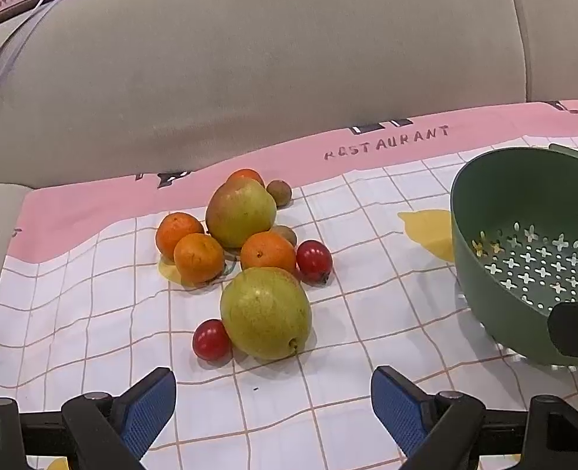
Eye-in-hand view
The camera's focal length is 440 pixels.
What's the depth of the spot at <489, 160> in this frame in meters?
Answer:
~0.341 metres
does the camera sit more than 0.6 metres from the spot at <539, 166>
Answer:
No
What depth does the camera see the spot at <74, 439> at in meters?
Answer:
~0.073 metres
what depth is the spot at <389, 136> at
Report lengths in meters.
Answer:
~0.539 metres
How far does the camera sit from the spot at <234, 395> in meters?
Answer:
~0.303 metres
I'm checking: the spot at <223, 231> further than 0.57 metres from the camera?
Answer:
No
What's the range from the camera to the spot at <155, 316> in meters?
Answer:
~0.364 metres
